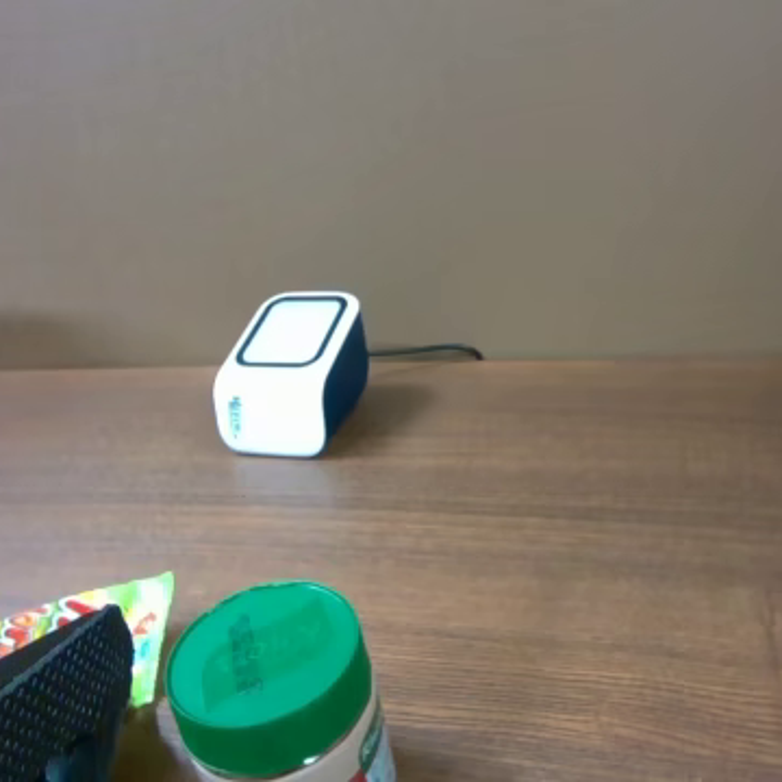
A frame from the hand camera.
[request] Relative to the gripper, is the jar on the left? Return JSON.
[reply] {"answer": true}
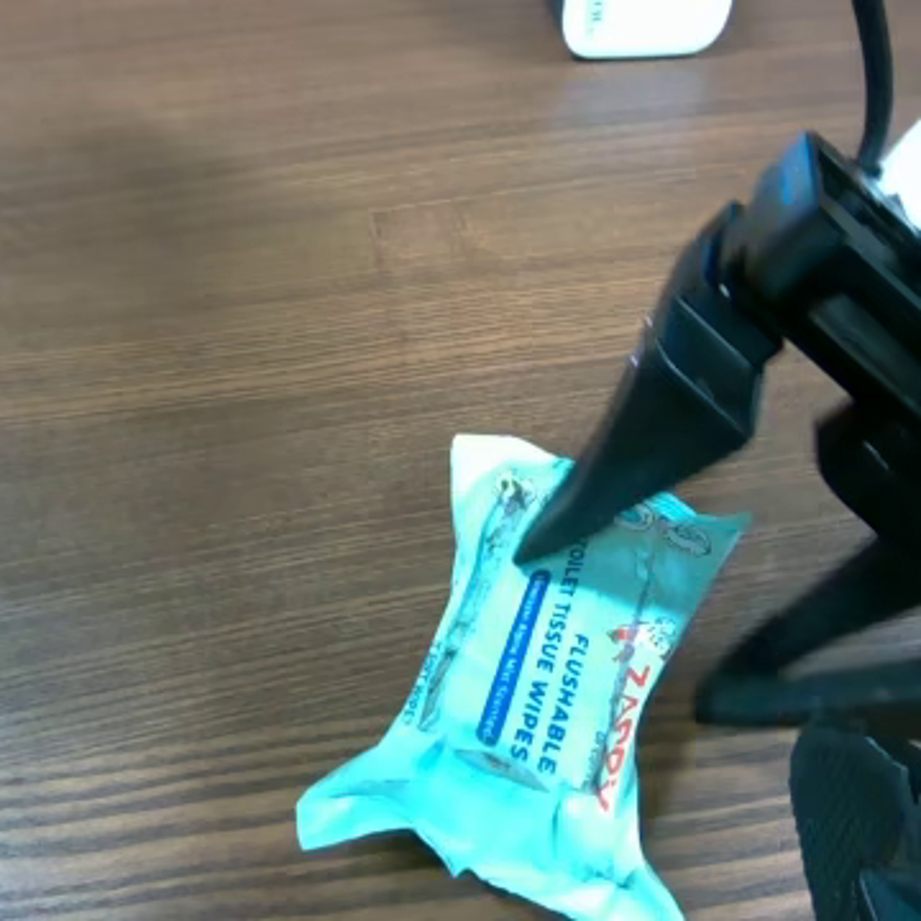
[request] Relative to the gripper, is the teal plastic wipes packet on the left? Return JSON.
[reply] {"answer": false}
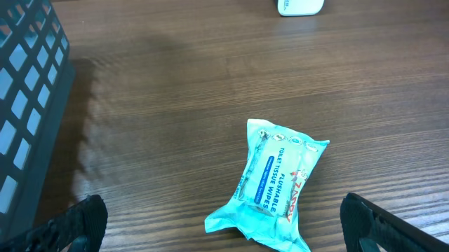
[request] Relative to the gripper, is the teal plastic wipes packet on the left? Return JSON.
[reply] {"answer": false}
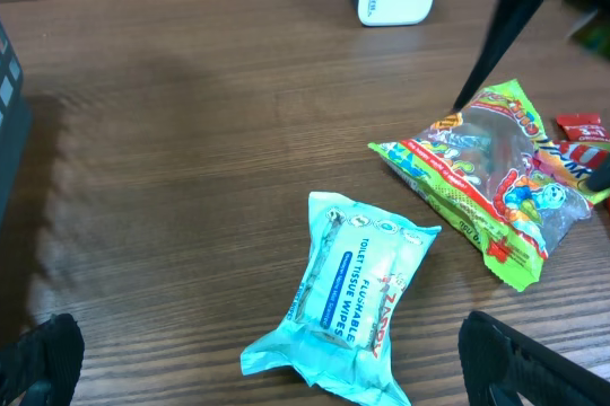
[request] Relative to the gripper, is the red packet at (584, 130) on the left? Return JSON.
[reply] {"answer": false}
